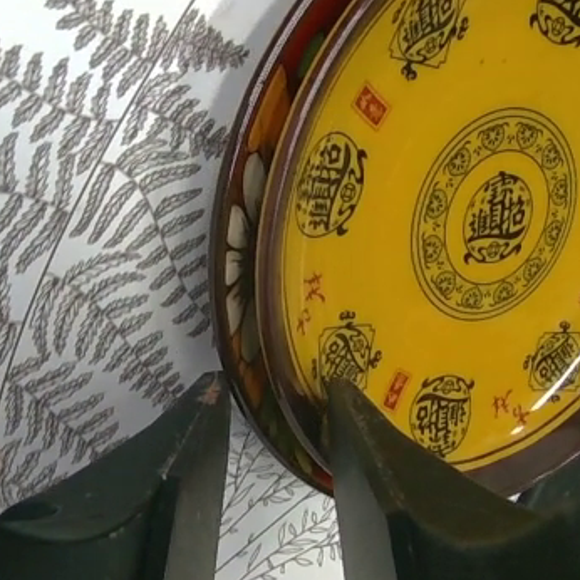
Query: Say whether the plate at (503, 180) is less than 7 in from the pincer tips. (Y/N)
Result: Y.
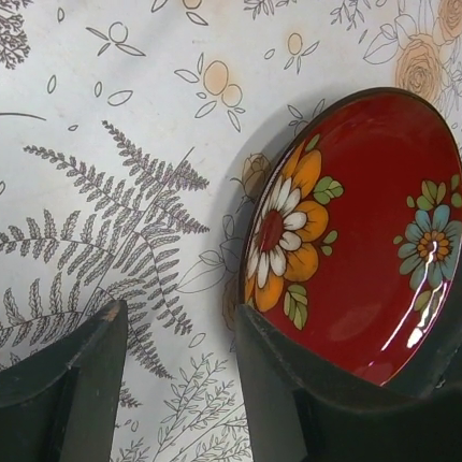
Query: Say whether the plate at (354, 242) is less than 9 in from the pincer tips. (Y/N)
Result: Y.
